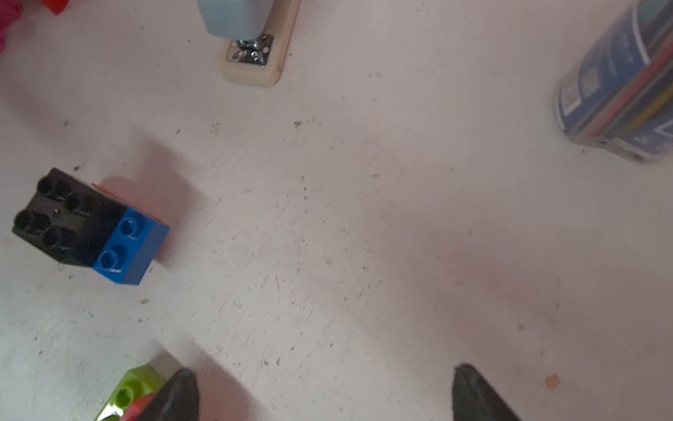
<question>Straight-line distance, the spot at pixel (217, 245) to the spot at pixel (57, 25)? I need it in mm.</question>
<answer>About 195 millimetres</answer>
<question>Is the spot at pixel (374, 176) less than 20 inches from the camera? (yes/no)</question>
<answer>Yes</answer>
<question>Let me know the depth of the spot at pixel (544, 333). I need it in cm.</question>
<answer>About 21.7 centimetres</answer>
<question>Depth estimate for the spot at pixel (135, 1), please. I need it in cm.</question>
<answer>About 26.7 centimetres</answer>
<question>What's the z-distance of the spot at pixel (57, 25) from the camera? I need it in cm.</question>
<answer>About 26.5 centimetres</answer>
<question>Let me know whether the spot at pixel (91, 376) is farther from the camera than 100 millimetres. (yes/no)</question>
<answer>Yes</answer>
